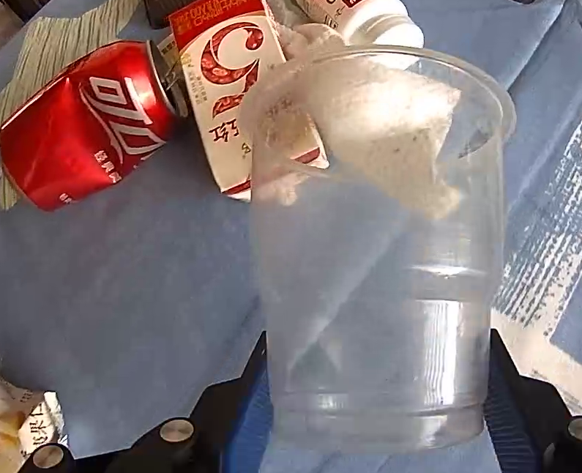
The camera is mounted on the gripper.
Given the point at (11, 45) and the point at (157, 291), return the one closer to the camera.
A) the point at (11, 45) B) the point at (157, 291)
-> B) the point at (157, 291)
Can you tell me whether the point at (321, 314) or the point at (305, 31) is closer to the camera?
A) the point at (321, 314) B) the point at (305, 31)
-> A) the point at (321, 314)
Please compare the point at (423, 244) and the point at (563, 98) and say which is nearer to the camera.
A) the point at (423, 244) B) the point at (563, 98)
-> A) the point at (423, 244)
